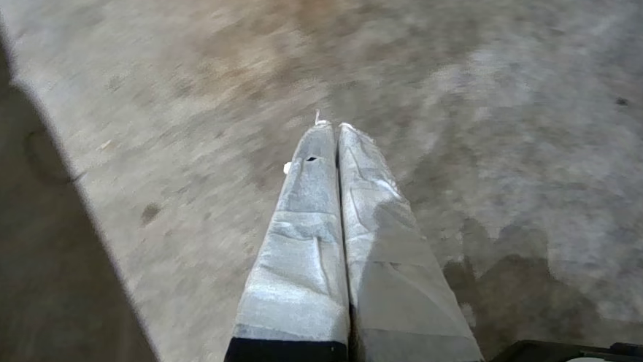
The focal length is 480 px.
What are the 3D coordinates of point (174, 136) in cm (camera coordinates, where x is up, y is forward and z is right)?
(6.1, 62.7, -20.1)

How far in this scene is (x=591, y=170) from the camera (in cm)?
67.0

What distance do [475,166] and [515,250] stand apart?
12.2 cm

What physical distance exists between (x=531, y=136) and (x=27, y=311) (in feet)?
2.317

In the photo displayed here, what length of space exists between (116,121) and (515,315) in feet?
1.928

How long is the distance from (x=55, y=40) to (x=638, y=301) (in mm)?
866

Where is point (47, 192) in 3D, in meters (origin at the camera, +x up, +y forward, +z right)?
(-0.015, 0.602, -0.365)

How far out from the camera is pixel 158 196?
61.4 cm

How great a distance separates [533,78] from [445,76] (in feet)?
0.411

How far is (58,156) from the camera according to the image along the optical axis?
61.0 centimetres

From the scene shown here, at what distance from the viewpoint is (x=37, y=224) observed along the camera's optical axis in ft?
1.953

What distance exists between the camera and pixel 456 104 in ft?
2.189

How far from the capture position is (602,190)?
26.24 inches

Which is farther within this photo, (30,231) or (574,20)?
(574,20)

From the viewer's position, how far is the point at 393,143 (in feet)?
2.134

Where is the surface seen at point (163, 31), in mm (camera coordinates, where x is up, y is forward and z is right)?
(213, 647, -224)

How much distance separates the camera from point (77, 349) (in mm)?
577

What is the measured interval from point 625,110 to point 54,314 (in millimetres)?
817

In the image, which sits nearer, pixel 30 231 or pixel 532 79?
pixel 30 231

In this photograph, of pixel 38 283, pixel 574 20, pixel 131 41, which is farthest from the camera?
pixel 574 20

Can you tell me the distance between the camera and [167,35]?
64.7 cm

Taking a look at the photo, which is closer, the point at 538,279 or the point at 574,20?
the point at 538,279

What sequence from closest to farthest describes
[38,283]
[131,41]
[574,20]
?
[38,283] < [131,41] < [574,20]
